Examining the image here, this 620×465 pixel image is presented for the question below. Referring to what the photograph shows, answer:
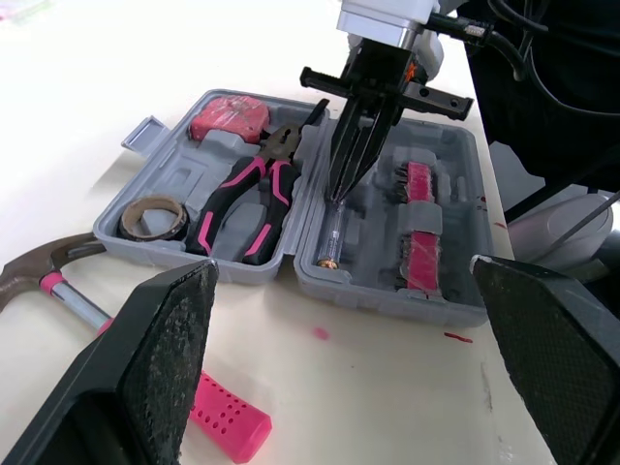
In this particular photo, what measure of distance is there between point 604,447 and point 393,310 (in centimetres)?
14.8

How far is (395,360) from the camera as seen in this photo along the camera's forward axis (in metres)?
0.201

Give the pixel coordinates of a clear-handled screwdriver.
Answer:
(332, 240)

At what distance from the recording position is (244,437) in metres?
0.161

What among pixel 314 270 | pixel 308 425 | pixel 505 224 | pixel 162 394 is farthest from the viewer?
pixel 505 224

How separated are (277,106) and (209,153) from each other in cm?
8.0

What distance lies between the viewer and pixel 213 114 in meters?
0.317

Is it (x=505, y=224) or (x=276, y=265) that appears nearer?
(x=276, y=265)

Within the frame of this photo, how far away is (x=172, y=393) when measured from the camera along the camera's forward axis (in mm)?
71

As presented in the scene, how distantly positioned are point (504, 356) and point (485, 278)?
20mm

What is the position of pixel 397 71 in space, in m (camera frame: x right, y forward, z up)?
(0.049, 0.221, 0.096)

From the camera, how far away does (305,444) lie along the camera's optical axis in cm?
17.3

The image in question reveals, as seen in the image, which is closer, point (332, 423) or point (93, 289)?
point (332, 423)

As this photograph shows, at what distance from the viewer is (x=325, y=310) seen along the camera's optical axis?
0.720 feet

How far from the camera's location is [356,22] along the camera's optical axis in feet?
0.585

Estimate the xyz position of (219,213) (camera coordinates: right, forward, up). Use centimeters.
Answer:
(-6.1, 24.1, 1.3)

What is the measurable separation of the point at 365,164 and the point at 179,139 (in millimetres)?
158

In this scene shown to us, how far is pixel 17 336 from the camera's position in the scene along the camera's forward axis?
20.1 centimetres
